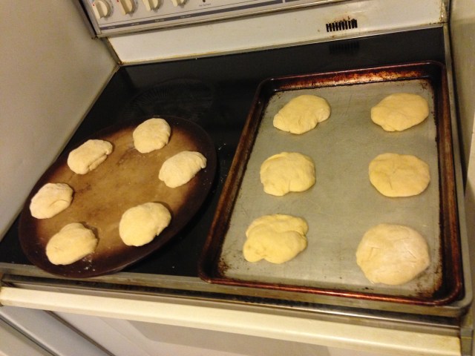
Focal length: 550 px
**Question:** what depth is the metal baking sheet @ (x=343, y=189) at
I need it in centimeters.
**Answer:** 91.9

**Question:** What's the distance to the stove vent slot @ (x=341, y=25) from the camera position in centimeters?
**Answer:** 116.8

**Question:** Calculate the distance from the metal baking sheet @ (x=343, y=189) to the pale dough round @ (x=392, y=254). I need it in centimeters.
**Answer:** 15.5

